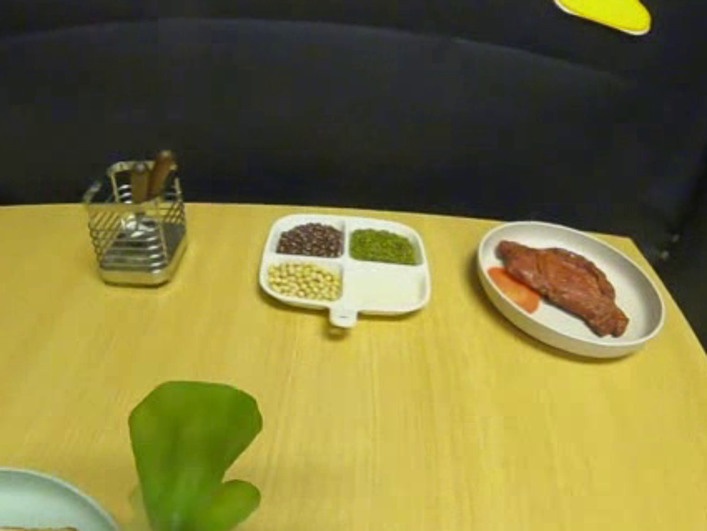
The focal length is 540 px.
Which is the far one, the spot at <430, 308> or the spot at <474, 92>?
the spot at <474, 92>

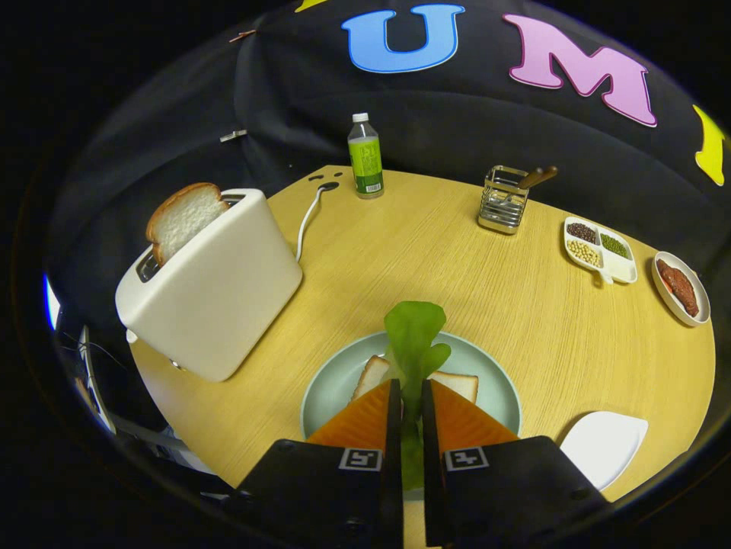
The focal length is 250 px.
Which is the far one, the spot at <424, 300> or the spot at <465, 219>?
the spot at <465, 219>

